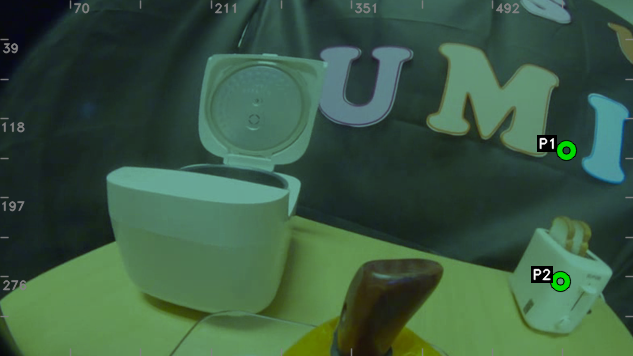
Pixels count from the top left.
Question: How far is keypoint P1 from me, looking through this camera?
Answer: approx. 46.9 centimetres

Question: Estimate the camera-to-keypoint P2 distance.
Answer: approx. 24.9 centimetres

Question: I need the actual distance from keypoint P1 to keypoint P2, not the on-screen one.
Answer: approx. 46.7 centimetres

